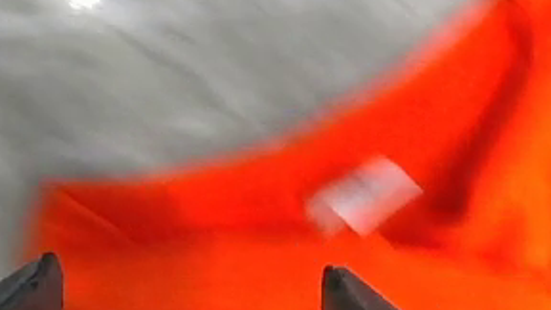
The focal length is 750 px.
Query: To bring the white label seen at (x=377, y=190) to the orange cloth seen at (x=530, y=123), is the motion to the right or to the left in the image?
Result: Right.
Query: In image coordinates, must the orange cloth seen at (x=530, y=123) move up or down to reach the white label seen at (x=377, y=190)?
Result: Down.
Query: Looking at the gripper camera image, is the white label seen at (x=377, y=190) wider than 1 centimetre? True or false?
Result: True.
